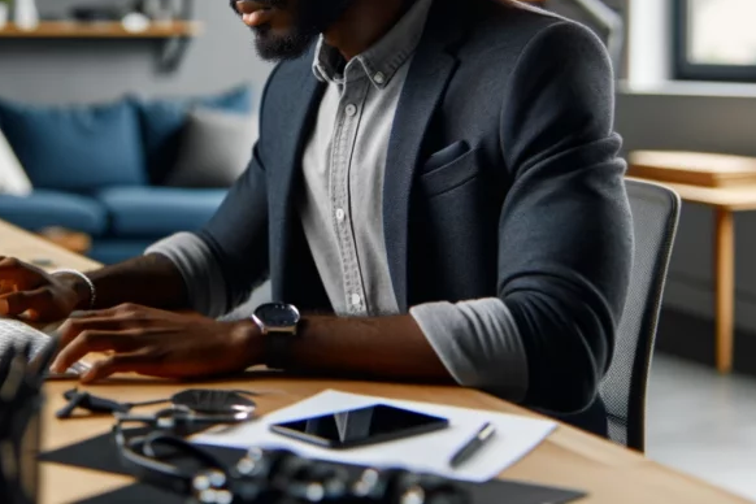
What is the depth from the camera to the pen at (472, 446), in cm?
95.0
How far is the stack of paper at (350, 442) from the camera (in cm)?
96.4
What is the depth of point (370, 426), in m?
0.99
